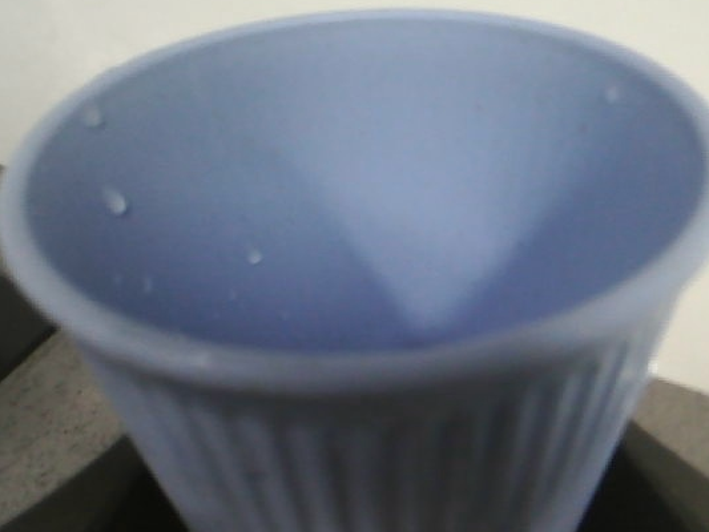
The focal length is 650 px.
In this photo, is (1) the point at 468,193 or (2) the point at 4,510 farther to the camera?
(2) the point at 4,510

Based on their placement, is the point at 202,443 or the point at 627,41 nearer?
the point at 202,443

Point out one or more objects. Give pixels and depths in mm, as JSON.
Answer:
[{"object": "pale blue ribbed cup", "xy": [395, 466], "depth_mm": 58}]

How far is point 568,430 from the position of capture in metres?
0.06

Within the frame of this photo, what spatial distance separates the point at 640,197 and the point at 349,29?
5.5 centimetres

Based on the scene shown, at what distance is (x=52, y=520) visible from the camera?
75 millimetres

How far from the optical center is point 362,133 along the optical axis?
4.65 inches

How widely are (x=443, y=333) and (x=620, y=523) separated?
6.5 centimetres

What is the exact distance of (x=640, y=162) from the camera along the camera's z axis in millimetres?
85

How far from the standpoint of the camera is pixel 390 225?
12.7 centimetres

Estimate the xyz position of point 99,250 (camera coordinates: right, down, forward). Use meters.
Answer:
(-0.034, -0.002, 0.090)

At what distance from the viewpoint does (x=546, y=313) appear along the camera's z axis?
11.5 cm

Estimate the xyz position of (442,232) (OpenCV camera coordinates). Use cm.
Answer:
(1.7, -0.7, 12.6)

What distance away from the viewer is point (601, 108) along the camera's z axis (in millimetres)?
93

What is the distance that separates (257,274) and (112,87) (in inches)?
1.66

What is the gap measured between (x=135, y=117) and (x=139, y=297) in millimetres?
27

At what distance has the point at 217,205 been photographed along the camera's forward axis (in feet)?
0.37
